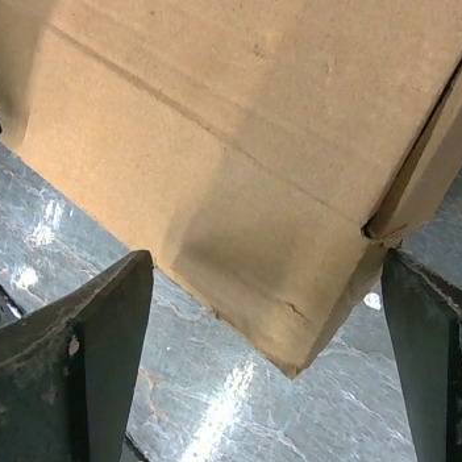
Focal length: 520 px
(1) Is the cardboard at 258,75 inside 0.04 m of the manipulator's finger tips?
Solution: No.
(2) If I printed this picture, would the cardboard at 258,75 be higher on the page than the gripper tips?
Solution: Yes.
